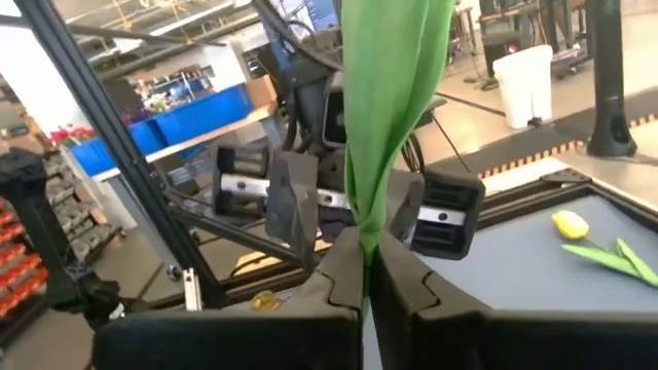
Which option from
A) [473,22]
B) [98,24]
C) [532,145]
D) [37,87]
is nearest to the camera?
[532,145]

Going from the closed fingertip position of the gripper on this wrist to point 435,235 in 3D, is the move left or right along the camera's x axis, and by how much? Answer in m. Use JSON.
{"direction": "right", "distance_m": 0.060}

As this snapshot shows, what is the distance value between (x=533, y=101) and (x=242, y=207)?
3.707 m

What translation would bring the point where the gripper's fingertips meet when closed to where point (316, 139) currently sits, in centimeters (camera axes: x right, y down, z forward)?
(-2.5, -5.9, 17.2)

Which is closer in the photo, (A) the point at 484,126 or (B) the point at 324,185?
(B) the point at 324,185

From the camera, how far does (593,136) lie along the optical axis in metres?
2.420

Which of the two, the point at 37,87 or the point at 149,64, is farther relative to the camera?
the point at 149,64

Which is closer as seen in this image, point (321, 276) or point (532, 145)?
point (321, 276)

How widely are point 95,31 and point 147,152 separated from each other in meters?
2.875

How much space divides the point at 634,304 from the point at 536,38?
4820 millimetres

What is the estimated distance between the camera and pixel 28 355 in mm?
2358

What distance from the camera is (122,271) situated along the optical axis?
120.75 inches

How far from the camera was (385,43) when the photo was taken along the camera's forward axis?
8.2 cm

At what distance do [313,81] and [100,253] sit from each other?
168.76 inches

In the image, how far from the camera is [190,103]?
2.109 m

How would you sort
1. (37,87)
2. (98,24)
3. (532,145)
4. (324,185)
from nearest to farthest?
(324,185) < (532,145) < (37,87) < (98,24)

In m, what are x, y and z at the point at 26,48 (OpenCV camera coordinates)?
(-3.074, -1.388, 3.272)

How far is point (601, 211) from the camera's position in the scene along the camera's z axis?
544 millimetres

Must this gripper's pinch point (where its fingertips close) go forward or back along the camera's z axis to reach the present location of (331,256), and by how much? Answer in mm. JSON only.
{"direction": "back", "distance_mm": 27}

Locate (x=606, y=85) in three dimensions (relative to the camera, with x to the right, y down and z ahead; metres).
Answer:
(1.838, -0.686, 2.202)

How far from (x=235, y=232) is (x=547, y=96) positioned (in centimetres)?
356.7

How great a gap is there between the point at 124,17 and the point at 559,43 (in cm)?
527.7

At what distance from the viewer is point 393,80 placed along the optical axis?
0.279 feet

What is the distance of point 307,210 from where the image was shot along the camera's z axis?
0.201 m

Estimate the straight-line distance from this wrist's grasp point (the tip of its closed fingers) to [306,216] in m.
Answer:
0.094

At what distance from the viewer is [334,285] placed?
67 millimetres

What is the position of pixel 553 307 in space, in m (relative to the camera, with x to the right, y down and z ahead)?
(0.289, 0.158, 0.429)
